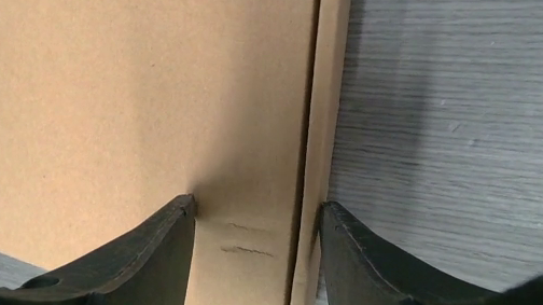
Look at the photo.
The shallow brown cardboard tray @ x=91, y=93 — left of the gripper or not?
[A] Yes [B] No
A
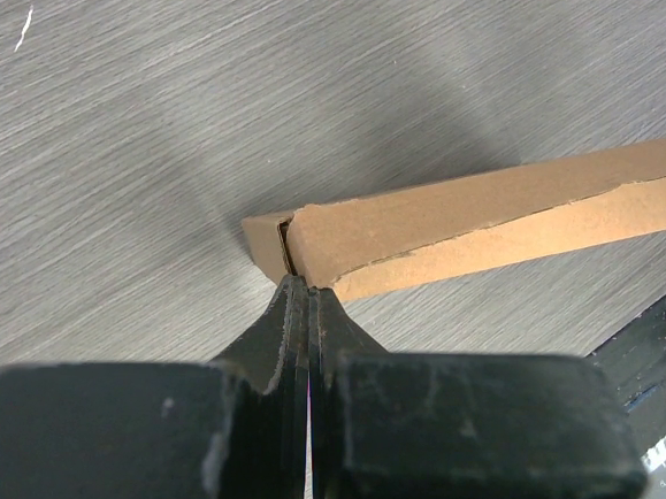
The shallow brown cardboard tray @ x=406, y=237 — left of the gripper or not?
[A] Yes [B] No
B
